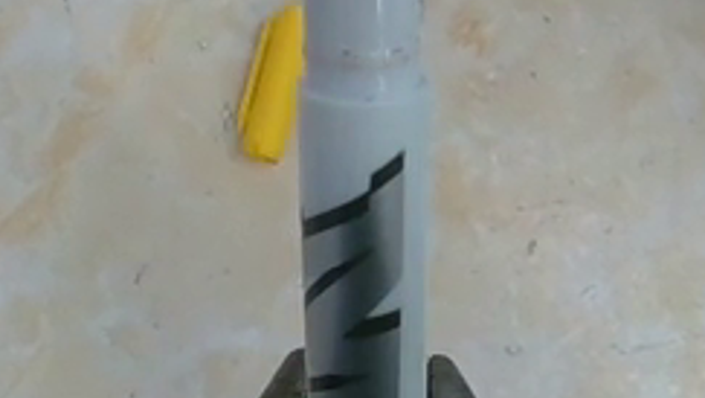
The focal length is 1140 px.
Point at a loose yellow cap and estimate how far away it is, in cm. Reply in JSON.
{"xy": [271, 85], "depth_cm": 29.5}
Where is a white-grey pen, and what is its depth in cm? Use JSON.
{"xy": [364, 94], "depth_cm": 8.2}
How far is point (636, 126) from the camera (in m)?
0.321
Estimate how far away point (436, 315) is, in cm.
30.4
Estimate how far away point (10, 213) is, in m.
0.288
